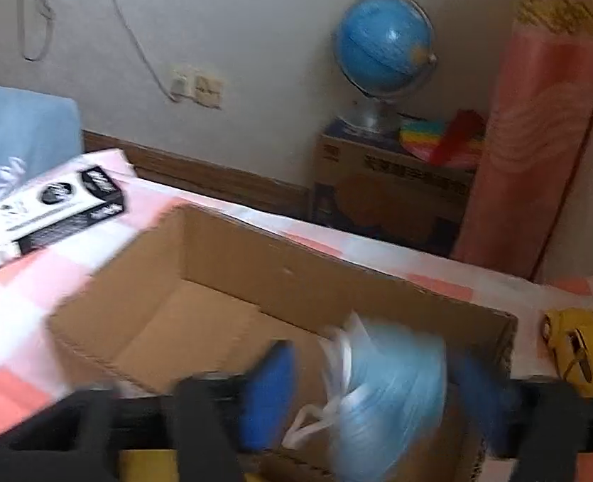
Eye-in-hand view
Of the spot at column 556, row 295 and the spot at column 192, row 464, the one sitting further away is the spot at column 556, row 295.
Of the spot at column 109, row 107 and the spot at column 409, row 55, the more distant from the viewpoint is the spot at column 109, row 107.
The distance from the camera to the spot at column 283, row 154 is 54.8 inches.
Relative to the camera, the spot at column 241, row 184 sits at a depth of 57.9 inches.
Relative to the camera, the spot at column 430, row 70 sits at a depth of 39.1 inches.
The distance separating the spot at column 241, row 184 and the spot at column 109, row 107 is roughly 20.1 inches.
